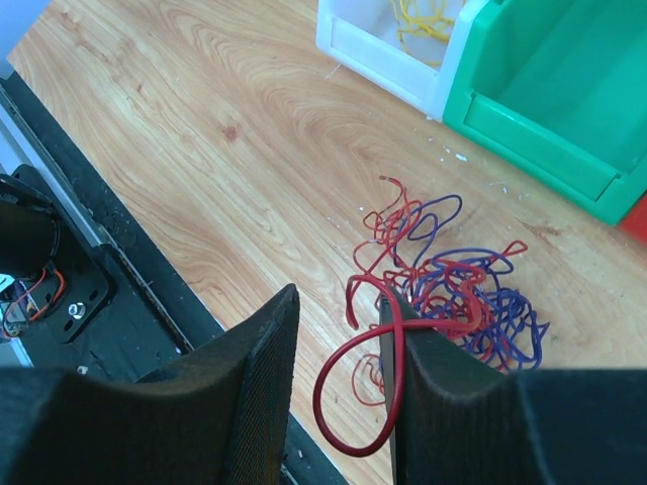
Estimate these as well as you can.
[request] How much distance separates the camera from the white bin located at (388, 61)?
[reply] Close to 0.288 m.
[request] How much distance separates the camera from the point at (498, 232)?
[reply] Close to 0.274 m.
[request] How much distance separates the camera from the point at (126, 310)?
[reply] Close to 0.384 m.
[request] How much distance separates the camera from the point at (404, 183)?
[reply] Close to 0.308 m.
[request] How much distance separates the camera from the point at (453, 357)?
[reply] Close to 0.083 m.
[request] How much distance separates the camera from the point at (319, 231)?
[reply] Close to 0.327 m.
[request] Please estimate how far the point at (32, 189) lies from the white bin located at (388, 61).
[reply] Approximately 0.368 m.
